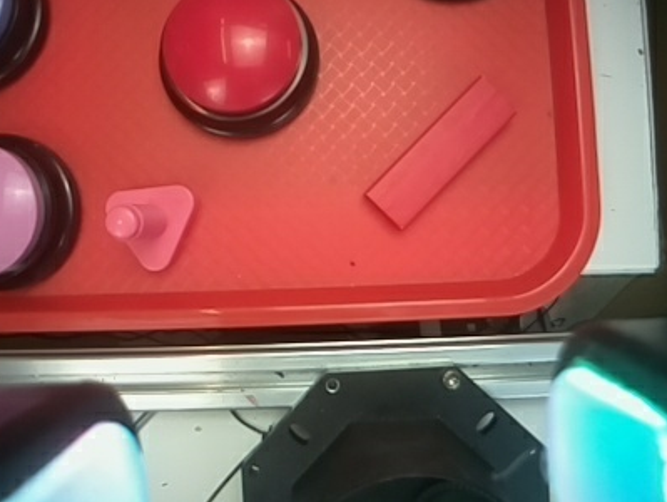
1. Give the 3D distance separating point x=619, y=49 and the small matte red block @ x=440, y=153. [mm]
Roughly 126 mm.
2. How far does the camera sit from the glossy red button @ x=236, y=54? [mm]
The glossy red button @ x=236, y=54 sits about 273 mm away.
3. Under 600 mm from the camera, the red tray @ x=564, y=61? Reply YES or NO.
YES.
